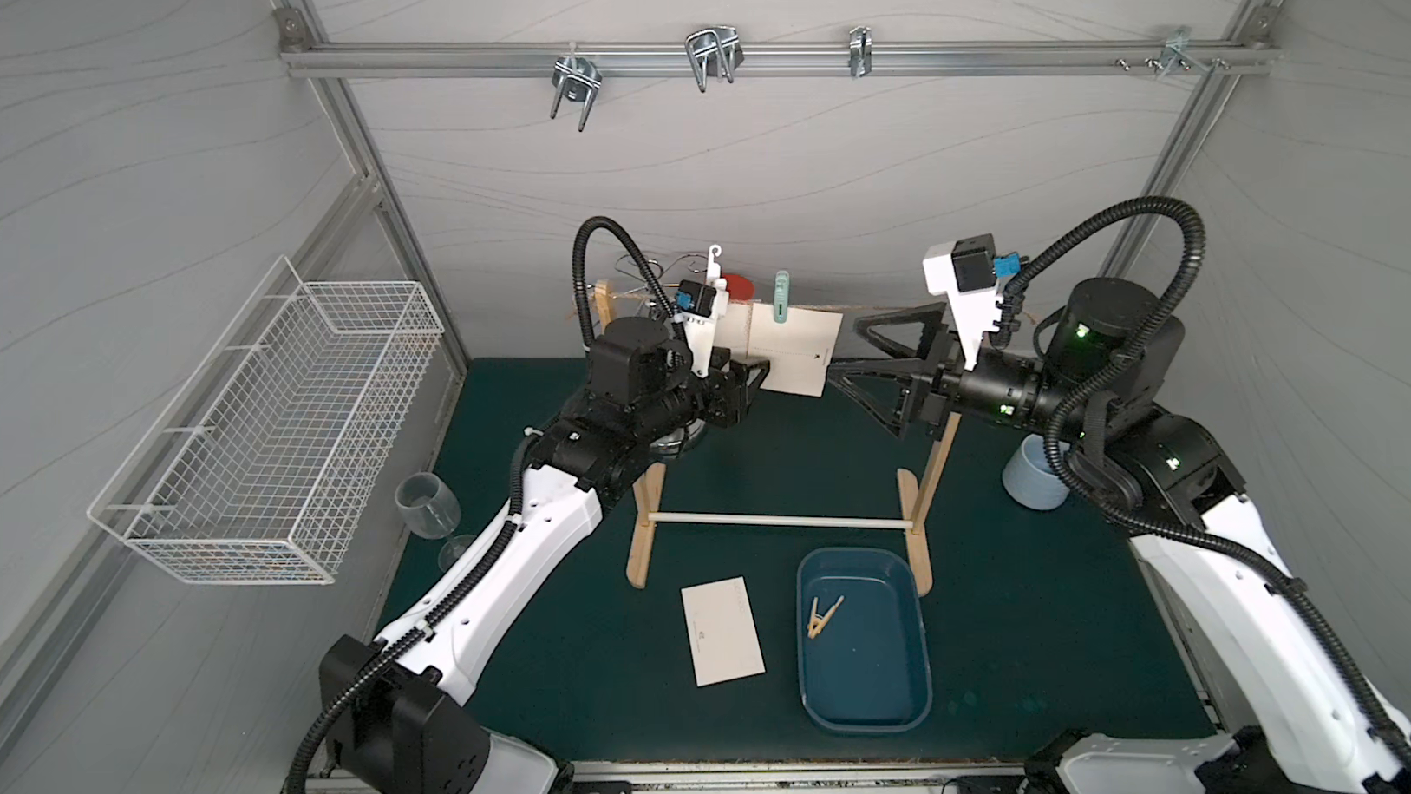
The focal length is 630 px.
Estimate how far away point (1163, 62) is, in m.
0.80
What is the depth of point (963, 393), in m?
0.49
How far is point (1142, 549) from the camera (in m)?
0.44
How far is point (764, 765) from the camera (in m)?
0.80
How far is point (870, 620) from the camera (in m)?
0.90
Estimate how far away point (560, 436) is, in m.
0.55
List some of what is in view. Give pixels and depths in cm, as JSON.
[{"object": "white wire basket", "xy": [301, 410], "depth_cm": 73.6}, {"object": "small metal bracket", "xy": [861, 61], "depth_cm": 79.6}, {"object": "right metal bracket", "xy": [1177, 52], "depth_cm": 78.6}, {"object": "aluminium cross bar", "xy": [1240, 56], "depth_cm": 80.6}]
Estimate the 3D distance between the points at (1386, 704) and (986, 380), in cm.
30.9
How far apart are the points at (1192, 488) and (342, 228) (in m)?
0.98
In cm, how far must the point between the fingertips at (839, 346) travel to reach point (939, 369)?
10.0
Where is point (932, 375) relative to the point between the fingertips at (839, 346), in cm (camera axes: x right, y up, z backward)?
5.5, -3.1, 8.4
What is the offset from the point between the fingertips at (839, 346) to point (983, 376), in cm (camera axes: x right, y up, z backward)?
10.2, -3.0, 6.0
